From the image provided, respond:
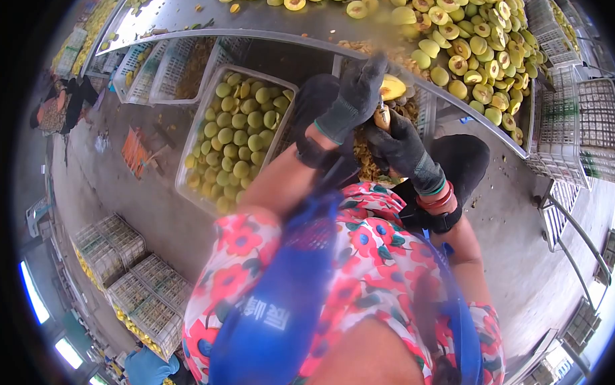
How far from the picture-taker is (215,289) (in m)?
0.168

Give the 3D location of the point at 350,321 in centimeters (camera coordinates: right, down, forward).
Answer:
(3.7, 11.9, 16.1)

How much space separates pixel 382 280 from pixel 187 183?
2.645 feet

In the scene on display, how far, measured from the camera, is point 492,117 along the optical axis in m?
0.358

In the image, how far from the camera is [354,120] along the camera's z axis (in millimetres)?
248

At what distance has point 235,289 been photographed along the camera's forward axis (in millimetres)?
169

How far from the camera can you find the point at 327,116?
0.865ft

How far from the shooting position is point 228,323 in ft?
0.450

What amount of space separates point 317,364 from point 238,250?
14.7 centimetres

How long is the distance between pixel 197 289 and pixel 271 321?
0.087 m

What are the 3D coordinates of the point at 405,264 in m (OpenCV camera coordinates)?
(0.127, 0.095, 0.236)

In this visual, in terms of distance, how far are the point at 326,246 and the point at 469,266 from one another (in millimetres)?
256

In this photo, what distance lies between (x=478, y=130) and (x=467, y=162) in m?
0.610

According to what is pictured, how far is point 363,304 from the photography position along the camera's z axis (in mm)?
177

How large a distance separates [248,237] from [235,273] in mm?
60

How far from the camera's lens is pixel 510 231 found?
0.736 m

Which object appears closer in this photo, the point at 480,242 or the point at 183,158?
the point at 183,158

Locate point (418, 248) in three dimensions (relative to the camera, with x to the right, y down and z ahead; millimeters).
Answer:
(157, 80, 256)

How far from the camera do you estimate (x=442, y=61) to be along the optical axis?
384 millimetres
